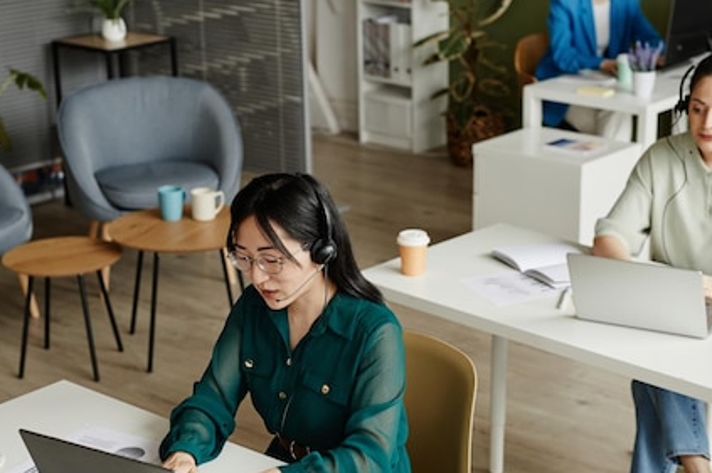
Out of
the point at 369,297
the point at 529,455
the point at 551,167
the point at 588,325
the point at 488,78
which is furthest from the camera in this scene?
the point at 488,78

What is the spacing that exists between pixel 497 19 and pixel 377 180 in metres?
1.11

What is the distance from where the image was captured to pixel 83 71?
699 centimetres

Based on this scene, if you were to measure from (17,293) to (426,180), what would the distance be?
7.50 ft

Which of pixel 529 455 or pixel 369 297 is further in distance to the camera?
pixel 529 455

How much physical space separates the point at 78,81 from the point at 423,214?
1.87m

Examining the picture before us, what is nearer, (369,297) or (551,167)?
(369,297)

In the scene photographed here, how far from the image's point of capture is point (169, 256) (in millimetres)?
6041

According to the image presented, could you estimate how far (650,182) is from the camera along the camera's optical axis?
3502mm

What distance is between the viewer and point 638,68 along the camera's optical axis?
5674 mm

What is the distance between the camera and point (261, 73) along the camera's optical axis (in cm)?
665

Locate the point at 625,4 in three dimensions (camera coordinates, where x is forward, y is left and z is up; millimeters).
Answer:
(6117, -1177, 1016)

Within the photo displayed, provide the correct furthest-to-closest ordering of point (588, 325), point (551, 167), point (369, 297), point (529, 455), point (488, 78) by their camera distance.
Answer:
point (488, 78), point (551, 167), point (529, 455), point (588, 325), point (369, 297)

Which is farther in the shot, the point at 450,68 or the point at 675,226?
the point at 450,68

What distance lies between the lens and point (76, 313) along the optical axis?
535 centimetres

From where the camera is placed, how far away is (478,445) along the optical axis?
4157mm

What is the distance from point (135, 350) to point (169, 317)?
0.34 meters

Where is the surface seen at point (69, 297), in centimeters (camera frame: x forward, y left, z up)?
(554, 112, -24)

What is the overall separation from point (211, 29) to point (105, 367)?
2447mm

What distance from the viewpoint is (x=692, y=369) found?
2.89 metres

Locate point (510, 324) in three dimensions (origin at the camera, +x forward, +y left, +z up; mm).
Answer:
(3187, -352, -199)

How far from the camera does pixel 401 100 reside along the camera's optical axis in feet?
24.9

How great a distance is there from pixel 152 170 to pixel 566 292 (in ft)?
8.76
